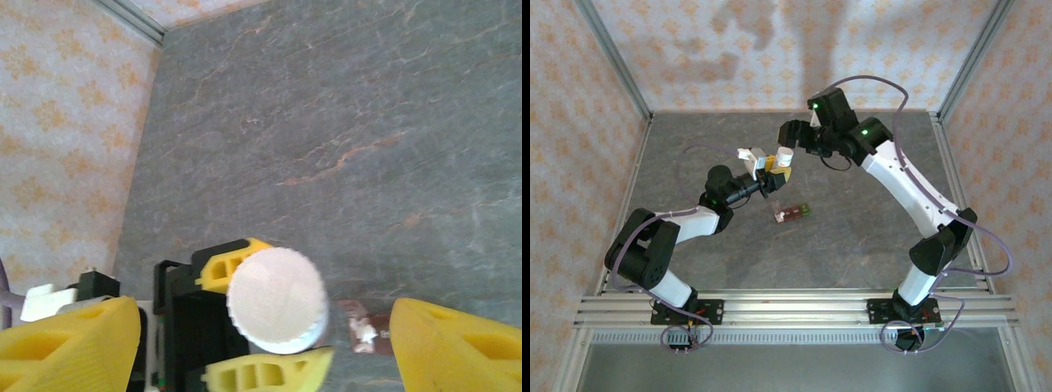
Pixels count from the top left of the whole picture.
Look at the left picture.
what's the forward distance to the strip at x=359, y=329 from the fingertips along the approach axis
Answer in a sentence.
Depth-wise, along the approach, the strip at x=359, y=329 lies in front of the fingers by 179 mm.
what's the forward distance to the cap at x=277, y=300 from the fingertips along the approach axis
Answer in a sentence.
Depth-wise, along the approach, the cap at x=277, y=300 lies in front of the fingers by 30 mm.
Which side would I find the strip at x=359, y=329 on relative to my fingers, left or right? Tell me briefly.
The strip at x=359, y=329 is positioned to the gripper's right.
